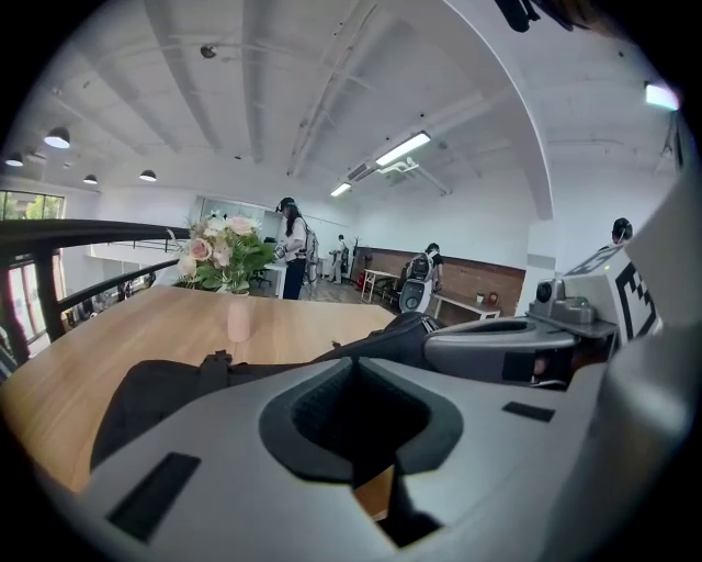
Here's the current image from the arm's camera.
**Quick one: depth of the surface at (x=393, y=200), in meters? Tell me briefly.**
Somewhere near 4.34 meters.

**Which of the surface at (x=403, y=223) and the surface at (x=328, y=236) is at the greater distance from the camera? Tell me briefly.**
The farther one is the surface at (x=328, y=236).

**Camera distance of the surface at (x=453, y=229), in meters? Tell me briefly.**
Its depth is about 2.87 meters.

**What distance is the surface at (x=343, y=201) from the camera at, in meters? Tell me briefly.**
The camera is 5.64 meters from the surface at (x=343, y=201).

**Can you tell how far the surface at (x=394, y=299) is from the camera, in meters? Tell me briefly.**
That's 3.85 meters.

**Find the distance between the surface at (x=315, y=341) and the camera. (in meters) Tell me briefly.**
0.46 meters, roughly.

